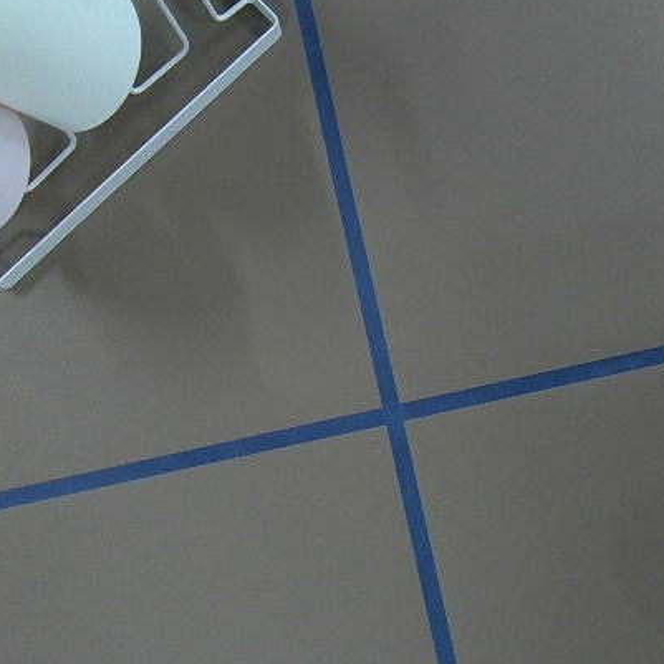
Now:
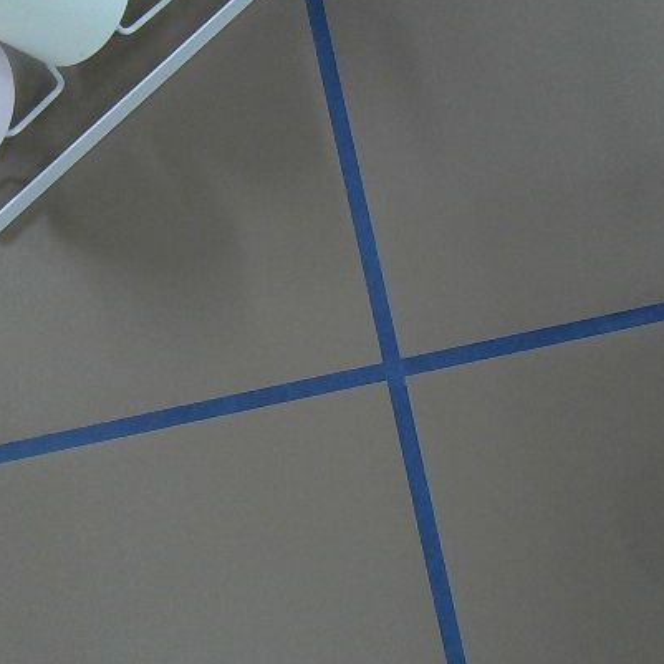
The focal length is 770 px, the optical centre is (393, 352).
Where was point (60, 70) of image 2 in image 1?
[73, 133]
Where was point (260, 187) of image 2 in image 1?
[264, 239]
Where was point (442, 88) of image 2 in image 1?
[439, 142]
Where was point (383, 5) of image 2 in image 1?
[381, 63]
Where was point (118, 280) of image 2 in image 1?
[128, 329]
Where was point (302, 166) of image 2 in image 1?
[304, 218]
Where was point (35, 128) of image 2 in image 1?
[50, 183]
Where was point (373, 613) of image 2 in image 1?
[374, 651]
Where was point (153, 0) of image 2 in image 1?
[162, 60]
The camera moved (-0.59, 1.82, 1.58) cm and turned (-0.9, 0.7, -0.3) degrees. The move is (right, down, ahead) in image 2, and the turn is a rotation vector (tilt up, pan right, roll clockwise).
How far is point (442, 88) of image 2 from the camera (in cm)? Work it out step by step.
Match in image 1: (439, 142)
Lens distortion: small
With the camera's turn undone = (439, 142) rotated by (0.9, -0.7, 0.3) degrees = (431, 129)
Disparity in y = 129 - 88 = 41 px
Pixels from centre = 129 - 352 = -223 px
Depth = (focal length · move down - pixels from centre · move ahead) / disparity = (770 · 1.82 - (-223) · 1.58) / 41 = (1401.4 - (-352.34)) / 41 = 1753.74 / 41 = 42.8 cm
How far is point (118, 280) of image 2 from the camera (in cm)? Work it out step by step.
Match in image 1: (128, 329)
Lens distortion: small
With the camera's turn undone = (128, 329) rotated by (0.9, -0.7, 0.3) degrees = (117, 315)
Disparity in y = 315 - 280 = 35 px
Pixels from centre = 315 - 352 = -37 px
Depth = (focal length · move down - pixels from centre · move ahead) / disparity = (770 · 1.82 - (-37) · 1.58) / 35 = (1401.4 - (-58.46)) / 35 = 1459.86 / 35 = 41.7 cm
